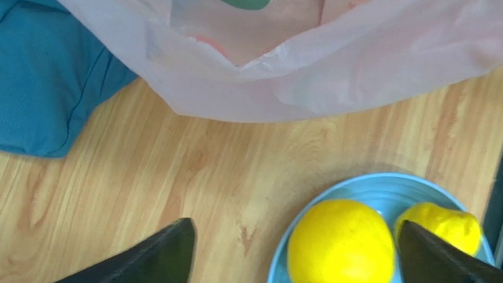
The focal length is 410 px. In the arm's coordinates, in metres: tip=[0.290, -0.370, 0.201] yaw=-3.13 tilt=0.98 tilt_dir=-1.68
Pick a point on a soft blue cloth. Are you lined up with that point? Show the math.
Soft blue cloth: at (1, 61)
Spot straight below the gripper: (255, 225)
Error right in the image ≈ -0.174 m
Error up in the image ≈ 0.106 m
Image right, in the arm's axes = (cos(yaw), sin(yaw)) = (cos(-3.13), sin(-3.13)) = (-1.000, -0.012)
Image up, in the arm's axes = (-sin(yaw), cos(yaw)) = (0.012, -1.000)
Move = error right * image right + error up * image up = -0.174 * (-1.000, -0.012) + 0.106 * (0.012, -1.000) = (0.175, -0.104) m
New position = tip + move = (0.290, -0.370) + (0.175, -0.104) = (0.465, -0.474) m
Distance to move = sqrt(0.175^2 + (-0.104)^2) = 0.204 m
Lined up (within 0.02 m)? 0.204 >= 0.02, so no
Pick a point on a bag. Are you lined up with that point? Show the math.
Bag: at (227, 17)
Spot straight below the gripper: (255, 225)
Error right in the image ≈ -0.028 m
Error up in the image ≈ 0.170 m
Image right, in the arm's axes = (cos(yaw), sin(yaw)) = (cos(-3.13), sin(-3.13)) = (-1.000, -0.012)
Image up, in the arm's axes = (-sin(yaw), cos(yaw)) = (0.012, -1.000)
Move = error right * image right + error up * image up = -0.028 * (-1.000, -0.012) + 0.170 * (0.012, -1.000) = (0.030, -0.170) m
New position = tip + move = (0.290, -0.370) + (0.030, -0.170) = (0.320, -0.540) m
Distance to move = sqrt(0.030^2 + (-0.170)^2) = 0.173 m
Lined up (within 0.02 m)? 0.173 >= 0.02, so no
